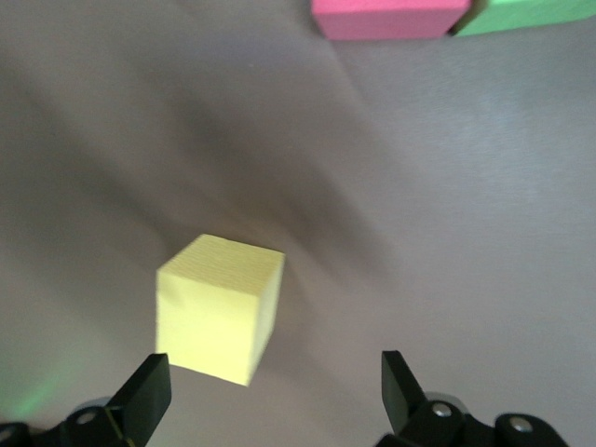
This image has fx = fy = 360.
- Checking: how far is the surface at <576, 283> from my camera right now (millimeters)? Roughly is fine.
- 212 mm
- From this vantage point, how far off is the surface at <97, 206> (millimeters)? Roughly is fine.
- 259 mm
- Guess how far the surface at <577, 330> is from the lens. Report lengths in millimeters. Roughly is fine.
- 220 mm
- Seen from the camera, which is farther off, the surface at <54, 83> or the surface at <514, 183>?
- The surface at <54, 83>
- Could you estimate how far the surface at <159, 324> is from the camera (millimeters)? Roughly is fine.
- 208 mm
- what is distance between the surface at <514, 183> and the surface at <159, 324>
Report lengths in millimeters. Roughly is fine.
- 218 mm
